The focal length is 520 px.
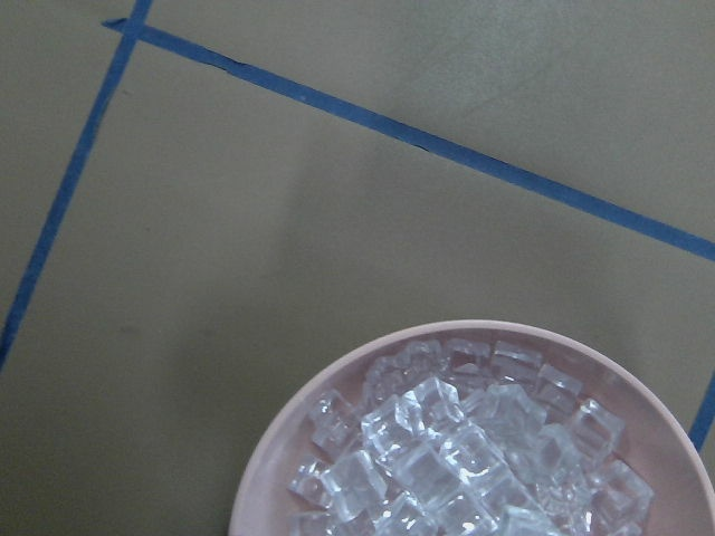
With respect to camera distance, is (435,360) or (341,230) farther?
(341,230)

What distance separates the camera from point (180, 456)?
0.315 m

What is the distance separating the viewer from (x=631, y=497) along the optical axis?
9.75 inches

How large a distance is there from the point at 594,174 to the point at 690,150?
5.7 centimetres

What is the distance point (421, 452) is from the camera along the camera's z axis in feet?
0.829

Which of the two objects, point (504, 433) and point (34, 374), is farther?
point (34, 374)

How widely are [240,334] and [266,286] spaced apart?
33 millimetres

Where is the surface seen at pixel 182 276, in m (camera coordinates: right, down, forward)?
(-0.107, 0.006, 0.315)

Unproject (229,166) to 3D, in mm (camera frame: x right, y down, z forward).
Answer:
(-78, -60, 313)

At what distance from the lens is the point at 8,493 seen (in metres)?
0.321

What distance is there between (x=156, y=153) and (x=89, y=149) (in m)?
0.042

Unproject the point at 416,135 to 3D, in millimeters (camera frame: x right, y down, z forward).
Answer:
(34, -78, 308)

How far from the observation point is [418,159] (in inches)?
12.13

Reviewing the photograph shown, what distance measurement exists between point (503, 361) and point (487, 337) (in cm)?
1.8

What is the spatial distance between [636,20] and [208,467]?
1.211 feet

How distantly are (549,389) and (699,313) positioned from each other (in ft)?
0.400

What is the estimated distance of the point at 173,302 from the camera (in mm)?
315

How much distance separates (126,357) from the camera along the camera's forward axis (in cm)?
31.7

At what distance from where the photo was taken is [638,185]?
11.92 inches

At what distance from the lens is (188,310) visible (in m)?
0.315
